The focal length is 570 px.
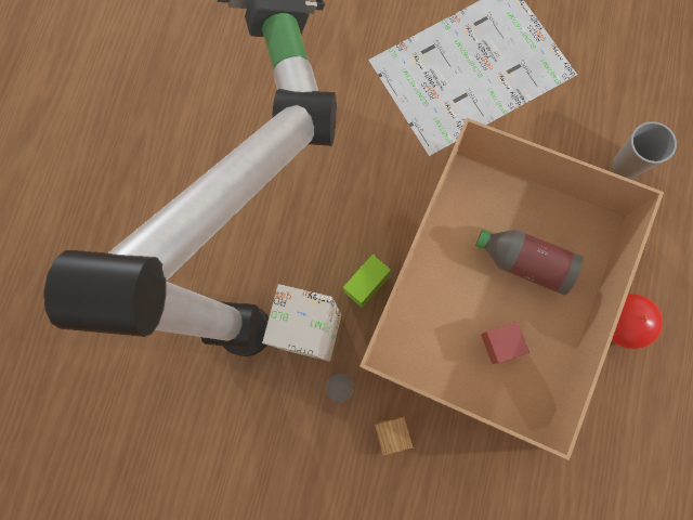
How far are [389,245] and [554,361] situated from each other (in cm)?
31.7

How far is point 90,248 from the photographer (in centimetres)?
96.6

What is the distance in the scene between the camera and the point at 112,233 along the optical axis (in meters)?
0.97

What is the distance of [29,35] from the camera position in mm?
1057

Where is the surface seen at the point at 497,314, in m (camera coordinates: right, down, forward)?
(0.240, 0.087, 0.906)

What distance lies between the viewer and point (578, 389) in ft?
2.64

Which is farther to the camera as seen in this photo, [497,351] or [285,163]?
[497,351]

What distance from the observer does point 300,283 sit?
935 mm

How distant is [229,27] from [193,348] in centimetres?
58.0

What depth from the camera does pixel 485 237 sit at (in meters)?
0.88

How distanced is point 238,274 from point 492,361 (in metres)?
0.43

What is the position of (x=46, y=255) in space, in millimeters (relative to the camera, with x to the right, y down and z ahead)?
(-511, -8, 968)

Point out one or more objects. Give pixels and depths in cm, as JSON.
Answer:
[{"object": "box", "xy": [303, 323], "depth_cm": 71.4}, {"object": "block", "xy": [367, 281], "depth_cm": 87.0}, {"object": "cup", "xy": [649, 146], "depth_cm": 90.9}, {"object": "bottle", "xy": [533, 259], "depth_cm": 85.6}]

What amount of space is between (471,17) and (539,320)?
547 millimetres

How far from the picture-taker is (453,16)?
3.348 feet

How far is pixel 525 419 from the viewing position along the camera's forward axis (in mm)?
871

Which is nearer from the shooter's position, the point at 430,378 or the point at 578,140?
the point at 430,378
